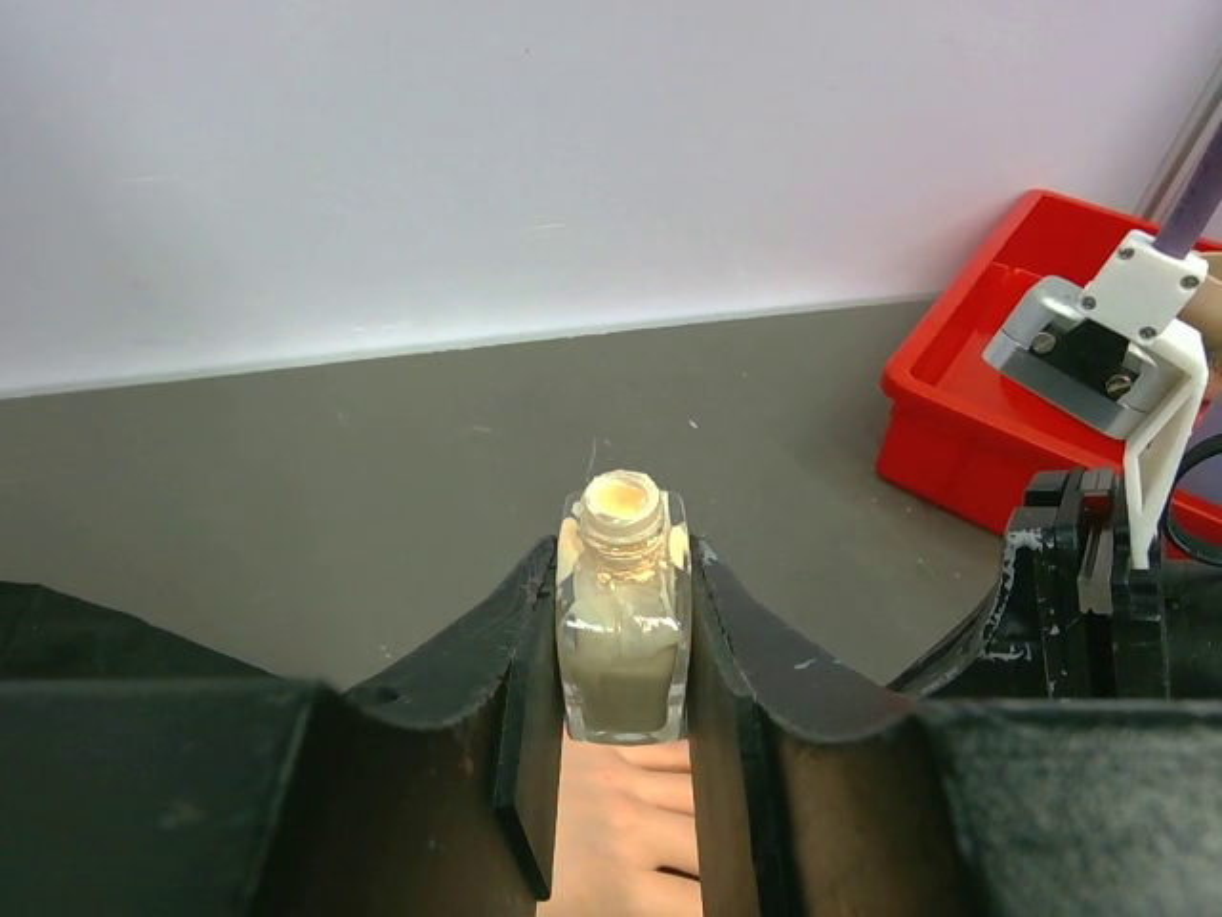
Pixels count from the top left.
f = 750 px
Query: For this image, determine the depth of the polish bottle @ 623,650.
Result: Close to 10.9 cm.
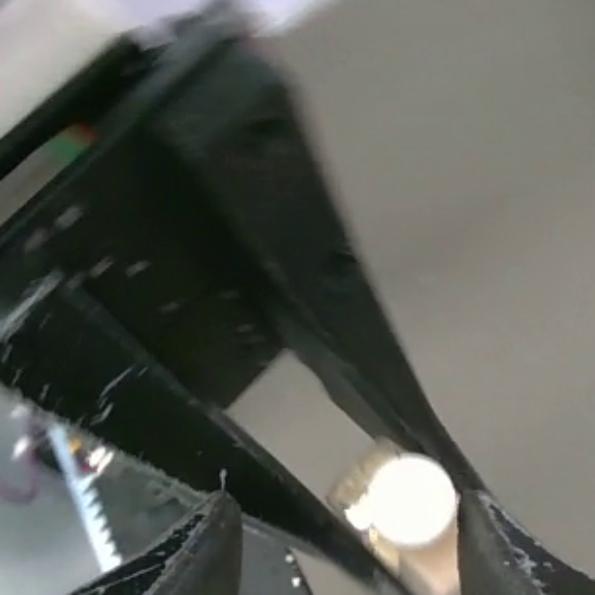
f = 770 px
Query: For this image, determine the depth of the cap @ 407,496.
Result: Close to 15.8 cm.
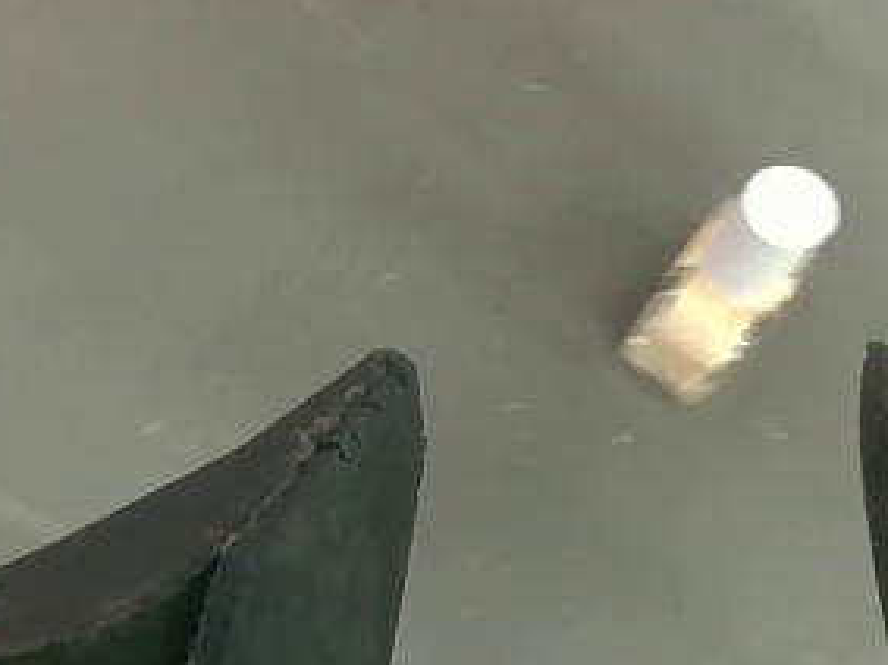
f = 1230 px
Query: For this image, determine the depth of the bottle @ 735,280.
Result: Close to 22.2 cm.
